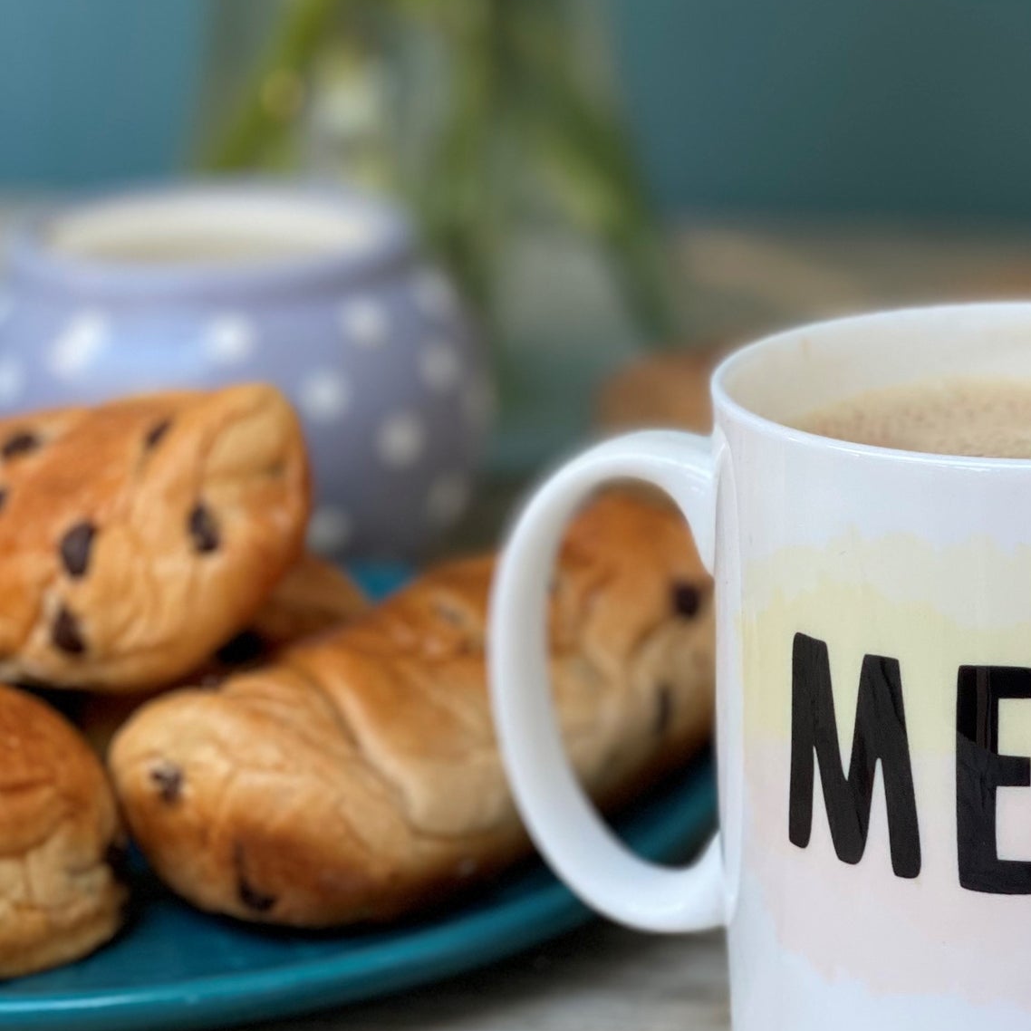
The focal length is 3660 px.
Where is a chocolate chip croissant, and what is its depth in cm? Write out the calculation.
Pixel: (419, 731)
Opposite edges: (147, 851), (707, 601)
Size in pixels = sqrt((707 - 147)^2 + (851 - 601)^2) = 613 px
True size ≈ 8.4 cm
Depth = focal length * true size / size in pixels = 3660 * 8.4 / 613 = 50.2 cm
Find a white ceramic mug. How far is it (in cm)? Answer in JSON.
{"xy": [1013, 767], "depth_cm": 43.4}
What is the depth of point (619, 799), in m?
0.538
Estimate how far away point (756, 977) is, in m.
0.469
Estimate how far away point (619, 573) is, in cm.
53.9
